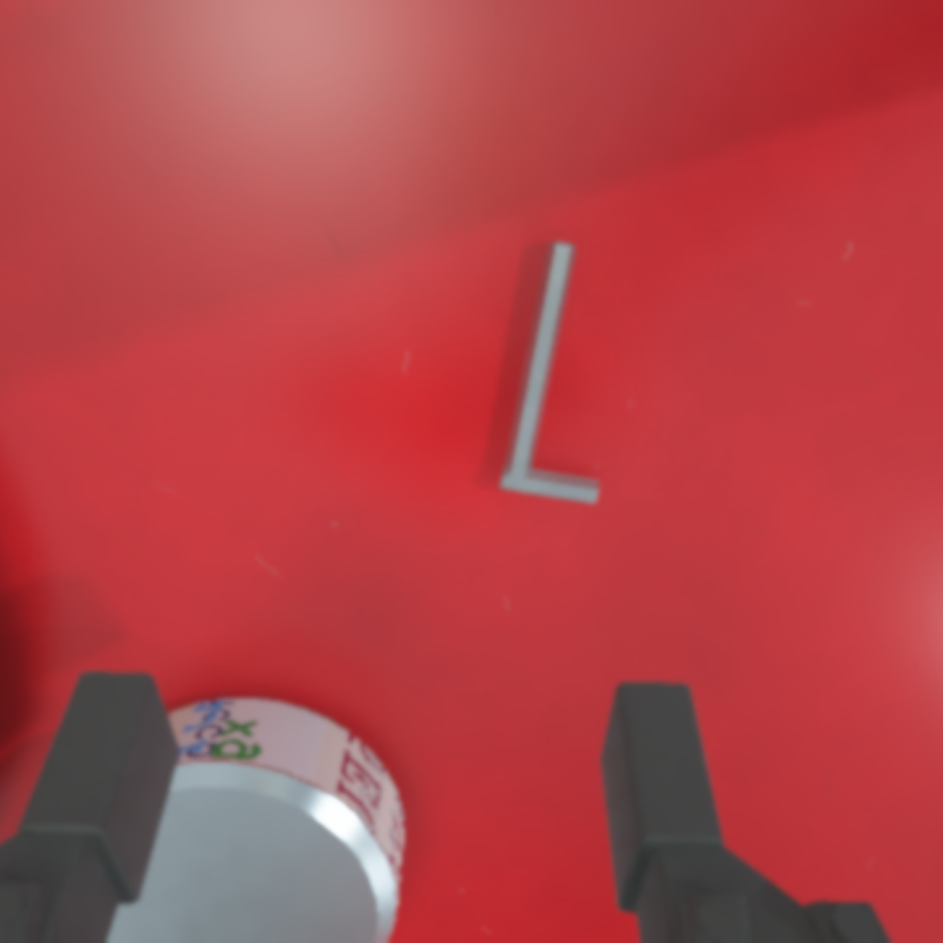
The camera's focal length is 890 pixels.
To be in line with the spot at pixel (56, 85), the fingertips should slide 7.8cm to the left.
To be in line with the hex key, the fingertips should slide 2.8cm to the right.
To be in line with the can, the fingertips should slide 3.6cm to the left.
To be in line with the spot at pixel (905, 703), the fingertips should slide 13.1cm to the right.
